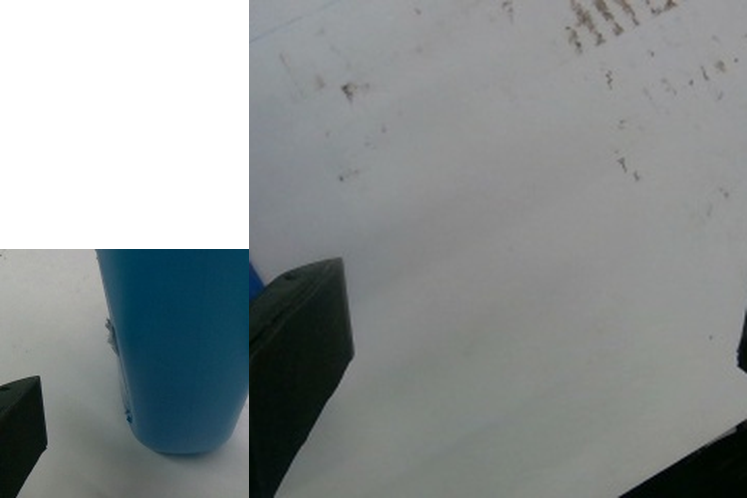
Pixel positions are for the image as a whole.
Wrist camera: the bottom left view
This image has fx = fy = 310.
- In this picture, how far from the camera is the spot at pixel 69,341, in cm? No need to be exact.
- about 17 centimetres
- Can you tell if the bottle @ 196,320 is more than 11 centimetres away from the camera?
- nope
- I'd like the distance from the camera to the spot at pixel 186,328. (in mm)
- about 65 millimetres
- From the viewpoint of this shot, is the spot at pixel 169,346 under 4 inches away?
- yep
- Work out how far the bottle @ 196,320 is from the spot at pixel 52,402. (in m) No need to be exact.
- about 0.10 metres
